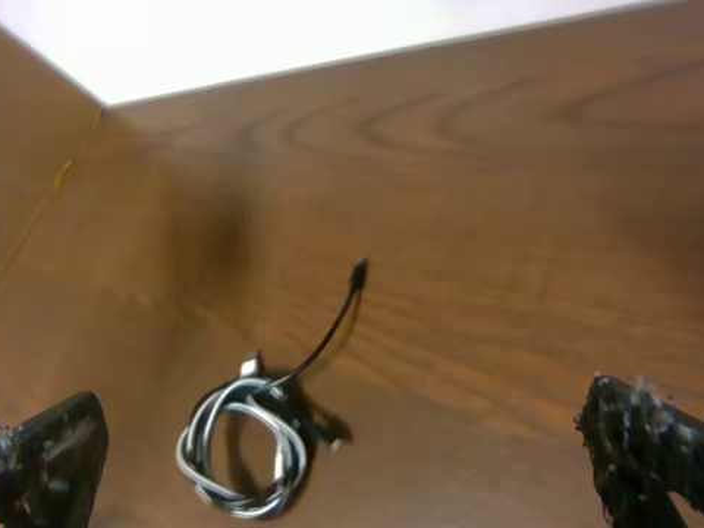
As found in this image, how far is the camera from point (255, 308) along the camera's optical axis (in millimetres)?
468

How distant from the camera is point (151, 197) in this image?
0.69 metres

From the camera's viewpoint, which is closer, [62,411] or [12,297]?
[62,411]

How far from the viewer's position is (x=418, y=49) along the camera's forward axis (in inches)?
20.15

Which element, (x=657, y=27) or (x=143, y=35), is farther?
(x=143, y=35)

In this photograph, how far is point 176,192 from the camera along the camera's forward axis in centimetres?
65.5

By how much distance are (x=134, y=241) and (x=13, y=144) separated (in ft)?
1.37

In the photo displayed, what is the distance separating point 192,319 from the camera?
0.51m

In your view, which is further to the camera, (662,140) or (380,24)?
(380,24)

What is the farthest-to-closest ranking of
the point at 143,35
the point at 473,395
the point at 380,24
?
1. the point at 143,35
2. the point at 380,24
3. the point at 473,395

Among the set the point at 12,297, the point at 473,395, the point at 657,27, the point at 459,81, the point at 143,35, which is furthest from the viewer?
the point at 12,297

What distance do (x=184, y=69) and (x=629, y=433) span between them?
30.94 inches

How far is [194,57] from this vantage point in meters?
0.68

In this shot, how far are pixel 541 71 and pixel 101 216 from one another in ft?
2.18

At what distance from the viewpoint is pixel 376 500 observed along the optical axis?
1.063 feet

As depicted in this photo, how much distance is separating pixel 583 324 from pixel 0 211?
3.198 feet

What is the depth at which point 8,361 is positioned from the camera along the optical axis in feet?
2.30

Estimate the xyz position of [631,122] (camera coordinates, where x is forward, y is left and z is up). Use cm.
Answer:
(34.9, -20.1, 10.2)

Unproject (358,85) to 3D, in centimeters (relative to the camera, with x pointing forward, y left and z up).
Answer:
(54.1, -0.7, 20.3)

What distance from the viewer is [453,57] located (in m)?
0.48

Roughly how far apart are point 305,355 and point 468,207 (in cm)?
18.5

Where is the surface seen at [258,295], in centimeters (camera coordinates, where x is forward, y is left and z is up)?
(47.4, 9.4, -3.2)

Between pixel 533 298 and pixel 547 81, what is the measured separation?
19.6 cm
